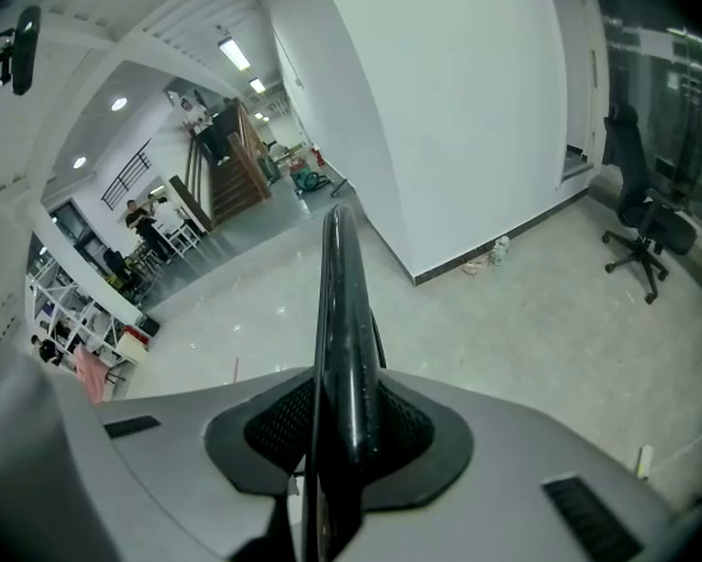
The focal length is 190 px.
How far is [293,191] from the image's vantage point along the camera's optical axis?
2805 millimetres

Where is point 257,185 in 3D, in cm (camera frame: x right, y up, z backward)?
(-164.6, 169.4, -298.5)

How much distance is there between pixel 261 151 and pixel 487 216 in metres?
5.141

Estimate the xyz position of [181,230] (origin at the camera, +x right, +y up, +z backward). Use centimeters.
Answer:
(-309.4, 91.0, -274.9)

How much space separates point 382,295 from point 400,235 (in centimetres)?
42.5

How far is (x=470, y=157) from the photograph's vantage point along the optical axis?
2.433 feet

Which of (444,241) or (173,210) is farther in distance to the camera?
(173,210)

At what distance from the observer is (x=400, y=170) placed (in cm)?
73.3

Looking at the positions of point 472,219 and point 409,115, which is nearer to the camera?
point 409,115

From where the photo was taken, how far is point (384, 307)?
4.015ft

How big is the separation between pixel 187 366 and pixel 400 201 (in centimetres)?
222.1

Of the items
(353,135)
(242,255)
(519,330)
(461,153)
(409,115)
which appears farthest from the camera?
(242,255)

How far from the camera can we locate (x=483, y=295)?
40.69 inches

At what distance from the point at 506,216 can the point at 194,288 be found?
3.147 meters

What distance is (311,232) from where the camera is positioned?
1920mm

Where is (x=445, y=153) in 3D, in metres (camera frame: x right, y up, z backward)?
(0.424, 0.560, -0.714)

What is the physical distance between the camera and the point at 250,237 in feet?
6.928

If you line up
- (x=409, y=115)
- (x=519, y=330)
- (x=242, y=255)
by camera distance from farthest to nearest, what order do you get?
1. (x=242, y=255)
2. (x=519, y=330)
3. (x=409, y=115)

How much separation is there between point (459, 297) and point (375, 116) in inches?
40.95

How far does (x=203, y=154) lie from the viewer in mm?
3592

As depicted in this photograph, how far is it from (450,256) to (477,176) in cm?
51.0

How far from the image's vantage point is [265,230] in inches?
82.14

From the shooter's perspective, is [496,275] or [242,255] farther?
[242,255]
